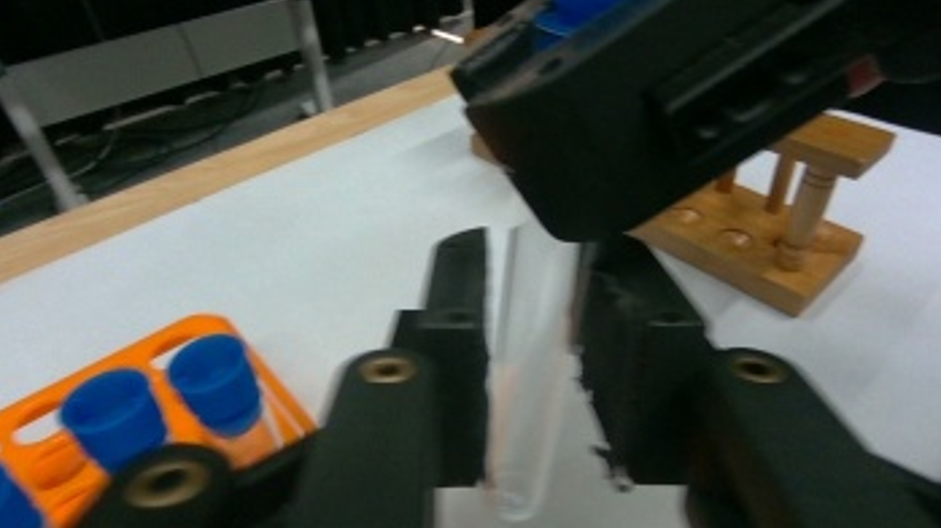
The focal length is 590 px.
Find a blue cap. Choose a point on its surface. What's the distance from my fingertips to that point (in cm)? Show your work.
Where the fingertips would meet: at (532, 298), depth ≈ 11.4 cm
Blue cap: at (211, 370), depth ≈ 12.4 cm
Ahead = object depth - fingertip depth = 12.4 - 11.4 = 1.0 cm
Right of the fingertips ≈ -6.7 cm
Down from the fingertips ≈ 1.6 cm
Straight-line distance = √(ahead² + right² + down²) = √(1.0² + (-6.7)² + 1.6²) = 7.0 cm
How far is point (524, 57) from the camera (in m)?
0.08
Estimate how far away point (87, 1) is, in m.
1.60
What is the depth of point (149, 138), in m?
1.86
